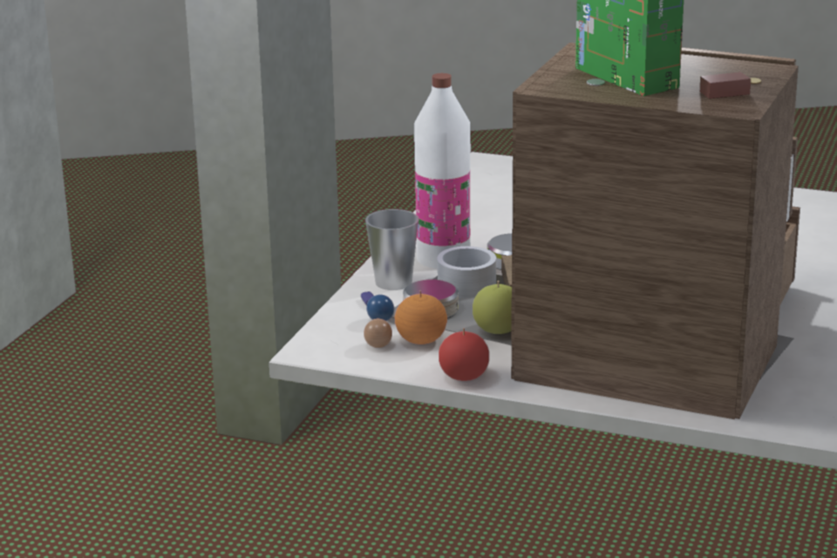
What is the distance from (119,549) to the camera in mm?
3599

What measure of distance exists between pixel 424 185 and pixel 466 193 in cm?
6.9

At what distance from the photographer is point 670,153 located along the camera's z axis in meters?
2.21

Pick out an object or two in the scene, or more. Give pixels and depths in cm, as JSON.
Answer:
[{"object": "cup", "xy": [392, 247], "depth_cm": 268.0}, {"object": "ball", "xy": [377, 333], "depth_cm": 251.2}]

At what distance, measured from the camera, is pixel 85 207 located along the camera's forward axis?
534.1 centimetres

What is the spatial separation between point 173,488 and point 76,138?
7.213 ft

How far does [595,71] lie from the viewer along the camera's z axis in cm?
231.5

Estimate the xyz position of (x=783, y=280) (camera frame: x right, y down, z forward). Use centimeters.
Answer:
(55.1, 0.2, 261.0)

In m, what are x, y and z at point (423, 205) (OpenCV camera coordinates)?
(0.008, -0.118, 2.759)

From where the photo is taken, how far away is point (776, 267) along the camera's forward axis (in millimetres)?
2417

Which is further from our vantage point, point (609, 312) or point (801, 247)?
point (801, 247)

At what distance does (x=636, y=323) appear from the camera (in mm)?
2323

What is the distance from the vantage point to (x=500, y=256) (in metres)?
2.77

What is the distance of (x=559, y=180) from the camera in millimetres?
2284

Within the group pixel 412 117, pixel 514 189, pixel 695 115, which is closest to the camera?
pixel 695 115

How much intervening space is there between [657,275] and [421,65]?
360.8 centimetres

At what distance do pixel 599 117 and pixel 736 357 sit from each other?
36.9 cm

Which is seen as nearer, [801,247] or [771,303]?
[771,303]
